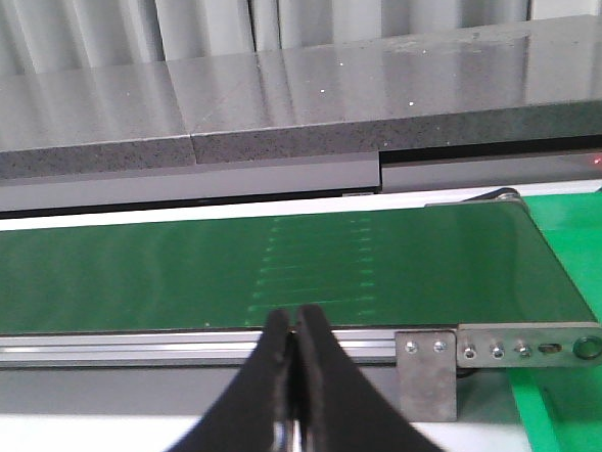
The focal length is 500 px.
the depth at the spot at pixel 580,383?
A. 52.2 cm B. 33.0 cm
B
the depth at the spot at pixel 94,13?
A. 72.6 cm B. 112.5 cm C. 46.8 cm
B
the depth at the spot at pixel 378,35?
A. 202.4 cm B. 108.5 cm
B
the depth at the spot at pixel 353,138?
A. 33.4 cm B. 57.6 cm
B
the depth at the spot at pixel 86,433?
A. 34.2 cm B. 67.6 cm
A
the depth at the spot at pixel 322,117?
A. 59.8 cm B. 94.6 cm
A
